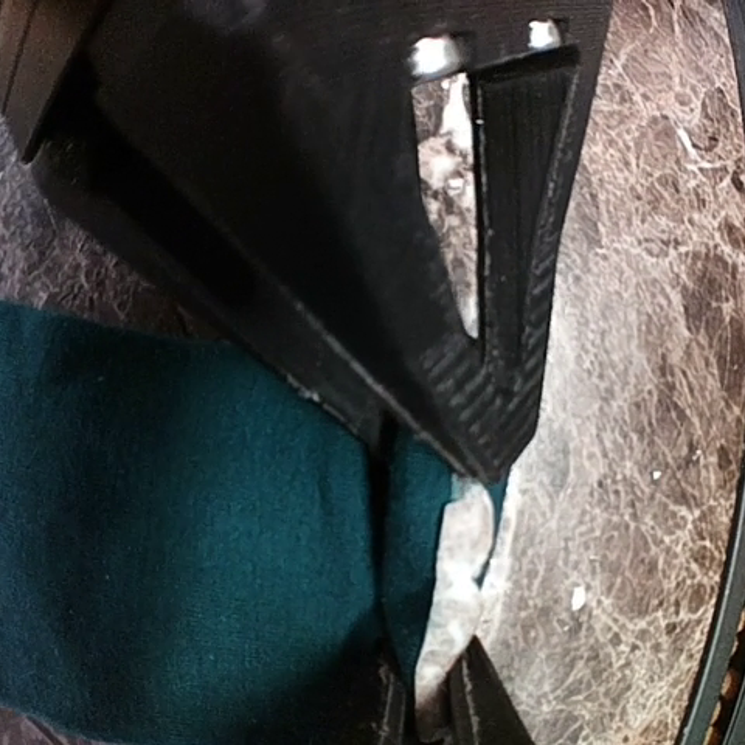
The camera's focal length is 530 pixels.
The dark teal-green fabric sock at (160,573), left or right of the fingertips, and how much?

Maybe 0.049 meters to the left.

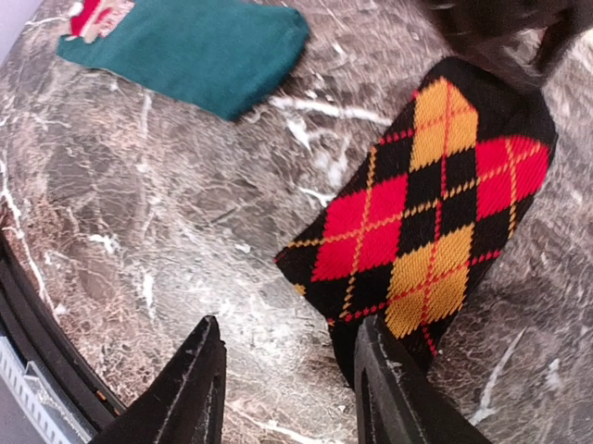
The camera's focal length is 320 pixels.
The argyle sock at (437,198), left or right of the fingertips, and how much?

Maybe 0.064 meters to the right.

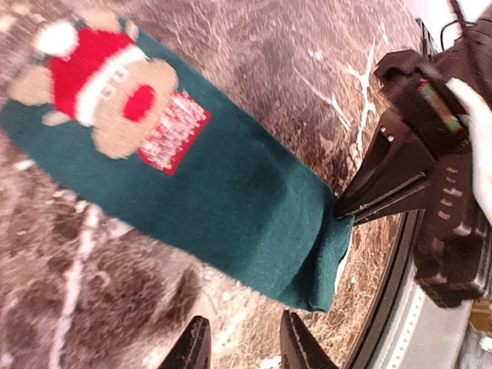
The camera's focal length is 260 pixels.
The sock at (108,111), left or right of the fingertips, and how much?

Maybe 0.062 meters to the left.

